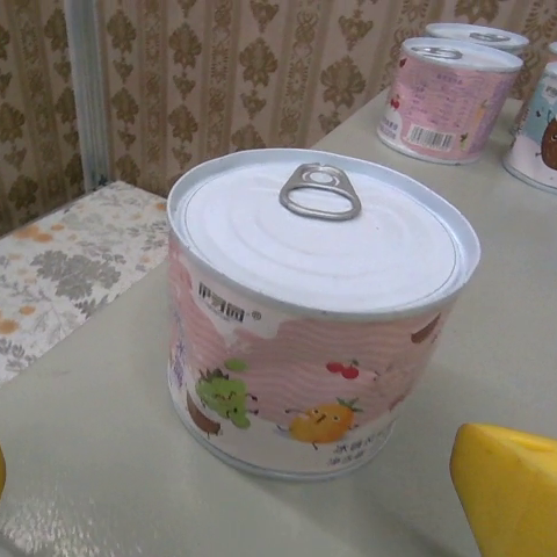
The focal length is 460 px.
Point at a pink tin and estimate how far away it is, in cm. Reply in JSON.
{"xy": [318, 315], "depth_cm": 8.5}
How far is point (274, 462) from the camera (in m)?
0.118
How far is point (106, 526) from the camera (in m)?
0.108
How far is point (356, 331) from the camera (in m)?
0.087
